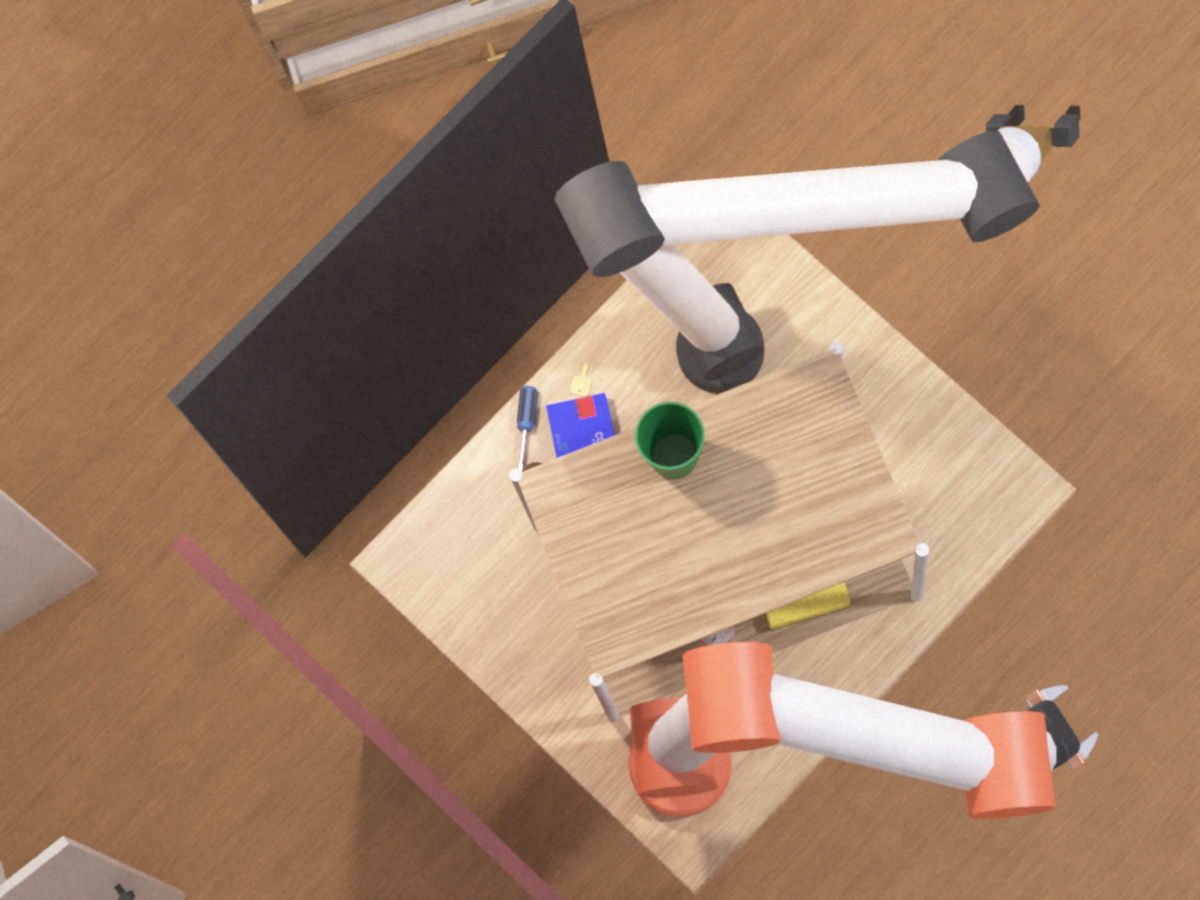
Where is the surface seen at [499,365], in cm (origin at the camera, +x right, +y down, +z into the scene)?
(-15.9, -13.4, 496.0)

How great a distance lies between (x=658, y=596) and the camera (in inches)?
145.38

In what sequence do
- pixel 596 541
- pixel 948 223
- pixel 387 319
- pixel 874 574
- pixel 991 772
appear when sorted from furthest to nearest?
pixel 948 223 → pixel 387 319 → pixel 874 574 → pixel 596 541 → pixel 991 772

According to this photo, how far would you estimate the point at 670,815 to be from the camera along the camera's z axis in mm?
3916

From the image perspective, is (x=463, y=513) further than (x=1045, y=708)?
Yes

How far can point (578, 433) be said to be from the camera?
4.019 metres

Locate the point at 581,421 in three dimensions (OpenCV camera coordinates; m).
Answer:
(-0.024, -0.037, 4.022)

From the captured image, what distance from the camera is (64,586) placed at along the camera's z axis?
16.010ft

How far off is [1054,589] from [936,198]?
4.875 ft

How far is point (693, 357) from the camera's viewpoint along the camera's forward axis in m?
3.954

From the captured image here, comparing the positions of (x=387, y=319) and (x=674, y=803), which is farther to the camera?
(x=387, y=319)

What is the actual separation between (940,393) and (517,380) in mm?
1088

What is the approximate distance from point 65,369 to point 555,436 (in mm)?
1278

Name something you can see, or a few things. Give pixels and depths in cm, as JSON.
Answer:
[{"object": "key", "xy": [581, 383], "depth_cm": 406.0}, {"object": "cup", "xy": [670, 439], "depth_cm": 373.1}]

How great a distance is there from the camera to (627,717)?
3.958m

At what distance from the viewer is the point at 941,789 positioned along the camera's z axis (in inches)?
187.16

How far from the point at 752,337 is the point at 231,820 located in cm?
137.1

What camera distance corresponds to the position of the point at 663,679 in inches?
155.86
